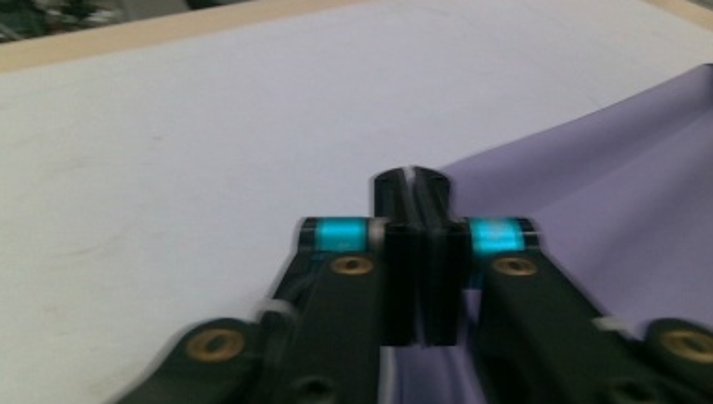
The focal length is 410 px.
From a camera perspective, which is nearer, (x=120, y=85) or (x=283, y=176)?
(x=283, y=176)

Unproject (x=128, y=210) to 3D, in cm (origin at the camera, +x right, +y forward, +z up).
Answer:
(-9.4, 17.1, -0.3)

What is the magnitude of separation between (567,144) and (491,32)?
0.136 metres

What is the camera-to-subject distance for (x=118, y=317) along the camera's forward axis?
5.54 inches

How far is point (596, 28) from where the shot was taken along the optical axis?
12.54 inches

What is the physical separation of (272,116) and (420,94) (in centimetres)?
8.7

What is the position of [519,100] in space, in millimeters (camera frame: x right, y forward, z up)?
(99, 242, 62)

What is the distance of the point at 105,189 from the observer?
6.99 inches

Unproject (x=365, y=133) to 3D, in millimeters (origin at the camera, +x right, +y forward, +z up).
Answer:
(5, 212, 36)

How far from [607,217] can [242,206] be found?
0.164 meters

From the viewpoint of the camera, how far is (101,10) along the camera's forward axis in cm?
161.3

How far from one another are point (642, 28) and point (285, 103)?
12.13 inches

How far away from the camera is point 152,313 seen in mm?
142

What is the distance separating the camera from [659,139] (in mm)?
214

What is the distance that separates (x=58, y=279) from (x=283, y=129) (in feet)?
0.371

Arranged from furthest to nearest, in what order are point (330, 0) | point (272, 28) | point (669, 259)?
1. point (330, 0)
2. point (272, 28)
3. point (669, 259)

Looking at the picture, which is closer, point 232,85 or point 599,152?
point 599,152

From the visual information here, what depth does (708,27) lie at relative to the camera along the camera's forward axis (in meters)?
0.339

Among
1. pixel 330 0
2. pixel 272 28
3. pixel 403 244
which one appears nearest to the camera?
pixel 403 244

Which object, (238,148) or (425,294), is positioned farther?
(238,148)

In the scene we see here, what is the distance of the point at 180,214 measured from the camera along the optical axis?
17.1 centimetres

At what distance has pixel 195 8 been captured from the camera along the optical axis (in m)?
0.878

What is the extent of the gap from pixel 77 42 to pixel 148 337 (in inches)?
8.45
